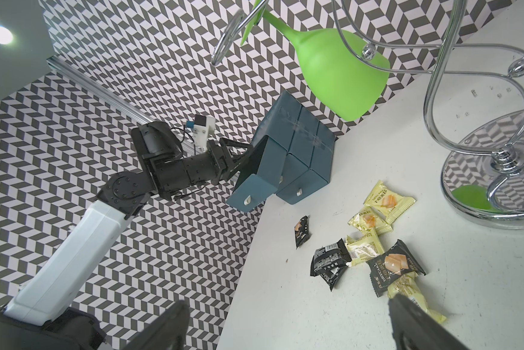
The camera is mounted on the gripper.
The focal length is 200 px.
Prompt: How far to the left or right of where the gripper is pointing is the chrome stand at (509, 162) (millimeters)? Leave out the unit. Use signs: + is right.
Response: 255

Prompt: What's the remaining forward stroke to the chrome stand at (509, 162) (millimeters)? Leave out the unit.
Response: 152

Prompt: Say how far the tool tip is from the black cookie packet at (331, 256). Give it in millimeters. Leave out the unit.
Response: 305

Prompt: State the up/down offset of the chrome stand at (509, 162) from the gripper's pointing line in the gripper's own frame. Give it in millimeters. Leave out the unit. Positive means up.
Response: 13

